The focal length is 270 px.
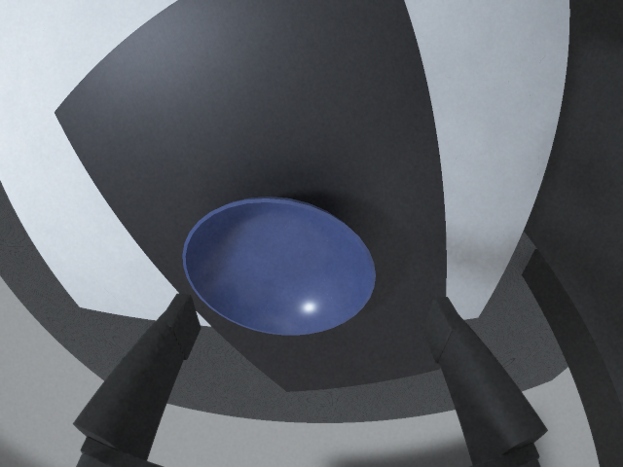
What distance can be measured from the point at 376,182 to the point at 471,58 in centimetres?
13.1

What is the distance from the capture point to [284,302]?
29.6 centimetres

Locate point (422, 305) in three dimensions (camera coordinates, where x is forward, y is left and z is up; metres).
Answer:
(0.321, -0.143, -0.093)

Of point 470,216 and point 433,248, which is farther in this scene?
point 433,248

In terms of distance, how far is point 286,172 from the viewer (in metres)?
0.218

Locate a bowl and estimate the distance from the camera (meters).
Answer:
(278,266), 0.278 meters

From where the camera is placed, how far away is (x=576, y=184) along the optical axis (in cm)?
32.2

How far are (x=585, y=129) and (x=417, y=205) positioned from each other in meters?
0.414

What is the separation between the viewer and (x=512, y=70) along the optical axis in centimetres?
14.8

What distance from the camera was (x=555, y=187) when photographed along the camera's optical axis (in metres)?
0.385

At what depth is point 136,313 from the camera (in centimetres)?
37.3

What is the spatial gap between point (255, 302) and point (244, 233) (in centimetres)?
8.4

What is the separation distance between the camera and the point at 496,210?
229 millimetres

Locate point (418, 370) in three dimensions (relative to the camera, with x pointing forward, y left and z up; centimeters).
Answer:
(44.8, -20.4, -26.1)

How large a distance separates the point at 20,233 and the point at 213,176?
277.0 centimetres

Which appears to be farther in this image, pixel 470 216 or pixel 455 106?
pixel 470 216

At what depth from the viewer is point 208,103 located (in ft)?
0.598
